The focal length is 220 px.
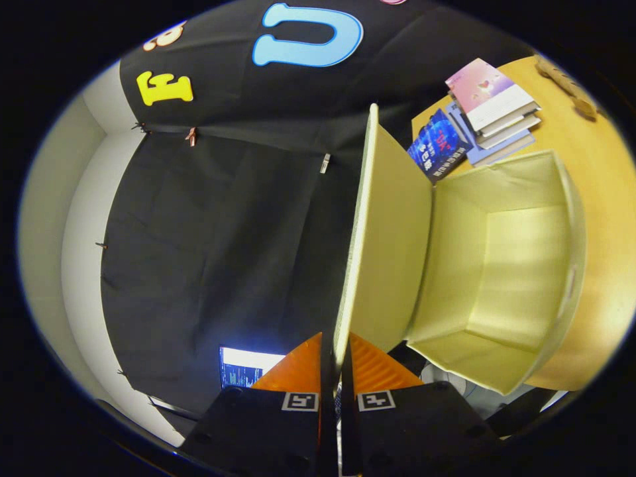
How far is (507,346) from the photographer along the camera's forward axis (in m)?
0.202

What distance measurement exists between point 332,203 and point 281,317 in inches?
25.66

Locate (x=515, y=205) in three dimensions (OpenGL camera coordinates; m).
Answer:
(0.320, 0.069, -0.243)

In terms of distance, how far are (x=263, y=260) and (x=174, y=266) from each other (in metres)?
0.438

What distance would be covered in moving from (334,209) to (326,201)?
0.187ft

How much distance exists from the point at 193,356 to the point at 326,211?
3.498ft

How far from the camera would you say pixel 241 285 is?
898 millimetres

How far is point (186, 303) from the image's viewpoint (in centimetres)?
83.1

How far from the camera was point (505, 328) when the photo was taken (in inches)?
8.73

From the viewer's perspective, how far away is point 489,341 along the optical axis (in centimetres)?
23.7

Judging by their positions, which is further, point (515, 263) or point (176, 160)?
point (176, 160)

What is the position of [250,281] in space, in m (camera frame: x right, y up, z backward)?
(-0.301, -0.212, -0.908)

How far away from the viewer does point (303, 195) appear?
0.990 metres

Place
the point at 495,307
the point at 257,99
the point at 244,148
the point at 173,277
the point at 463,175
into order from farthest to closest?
the point at 244,148 > the point at 173,277 > the point at 257,99 > the point at 495,307 > the point at 463,175

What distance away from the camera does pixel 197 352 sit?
800 mm

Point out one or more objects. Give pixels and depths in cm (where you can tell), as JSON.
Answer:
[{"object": "lid", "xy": [381, 245]}, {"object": "storage box", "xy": [503, 265], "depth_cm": 27.0}, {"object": "table", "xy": [609, 218]}, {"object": "lit screen", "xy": [242, 367], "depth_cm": 70.3}]

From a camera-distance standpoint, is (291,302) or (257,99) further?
(291,302)

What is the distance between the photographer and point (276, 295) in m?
0.922
